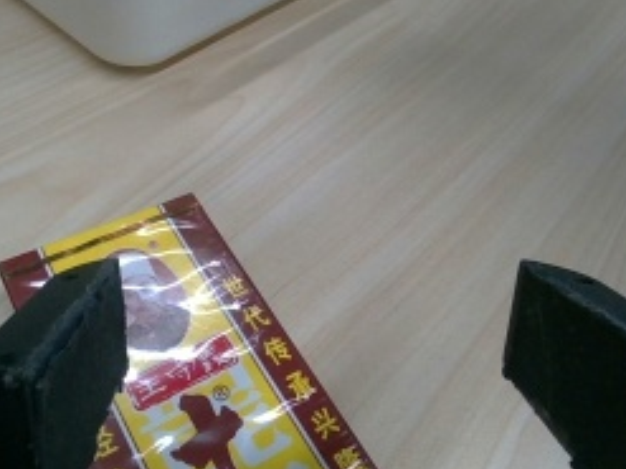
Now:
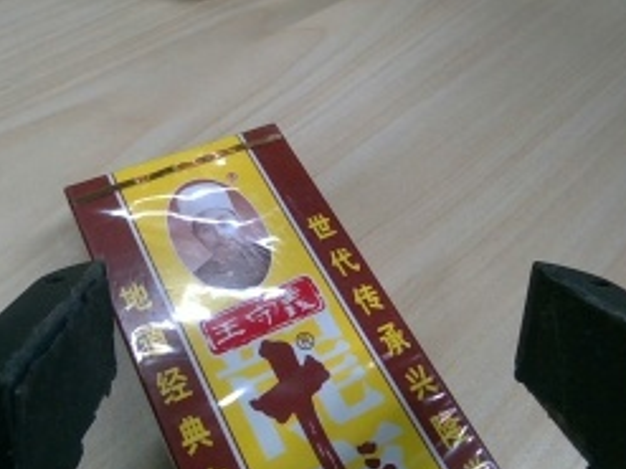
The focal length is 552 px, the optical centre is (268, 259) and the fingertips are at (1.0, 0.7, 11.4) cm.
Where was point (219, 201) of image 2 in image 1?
[141, 268]
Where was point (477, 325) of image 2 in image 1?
[384, 365]
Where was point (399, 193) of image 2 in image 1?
[312, 248]
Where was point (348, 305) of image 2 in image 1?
[259, 357]
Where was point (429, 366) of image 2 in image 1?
[333, 408]
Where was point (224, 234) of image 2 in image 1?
[146, 299]
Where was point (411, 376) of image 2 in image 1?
[317, 418]
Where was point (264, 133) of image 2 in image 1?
[182, 202]
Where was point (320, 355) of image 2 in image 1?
[235, 405]
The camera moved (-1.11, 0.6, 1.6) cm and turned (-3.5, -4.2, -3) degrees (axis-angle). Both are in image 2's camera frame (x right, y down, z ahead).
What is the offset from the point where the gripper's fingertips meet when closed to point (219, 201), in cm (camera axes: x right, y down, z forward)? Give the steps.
Same point in image 1: (141, 268)
Lens distortion: small
Corrected for the turn = (141, 268) rotated by (3.5, 4.2, 3) degrees = (183, 229)
Disparity in x = 183 - 219 = -36 px
Pixels from centre = 183 - 268 = -85 px
Depth = (focal length * move right - pixels from centre * move ahead) / disparity = (552 * (-1.11) - (-85) * 1.6) / (-36) = (-612.72 - (-136)) / (-36) = -476.72 / (-36) = 13.2 cm
Right of the camera = (x - centre x) * depth / focal length = (219 - 268) * 13.2 / 552 = -1.2 cm
Down from the camera = (y - centre y) * depth / focal length = (201 - 259) * 13.2 / 552 = -1.4 cm
Offset = (right, down, depth) - fingertips = (-1.2, -1.4, 13.2) - (1.0, 0.7, 11.4) = (-2.2, -2.1, 1.8) cm
If I closed now, would that point be between the fingertips? no
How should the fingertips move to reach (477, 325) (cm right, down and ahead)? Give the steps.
Same point in image 1: (384, 365)
Lens distortion: small
Corrected for the turn = (384, 365) rotated by (3.5, 4.2, 3) degrees = (421, 339)
Disparity in x = 421 - 477 = -56 px
Pixels from centre = 421 - 268 = 153 px
Depth = (focal length * move right - pixels from centre * move ahead) / disparity = (552 * (-1.11) - 153 * 1.6) / (-56) = (-612.72 - 244.8) / (-56) = -857.52 / (-56) = 15.3 cm
Right of the camera = (x - centre x) * depth / focal length = (477 - 268) * 15.3 / 552 = 5.8 cm
Down from the camera = (y - centre y) * depth / focal length = (325 - 259) * 15.3 / 552 = 1.8 cm
Offset = (right, down, depth) - fingertips = (5.8, 1.8, 15.3) - (1.0, 0.7, 11.4) = (4.8, 1.1, 3.9) cm
If I closed now, would that point be between the fingertips? no
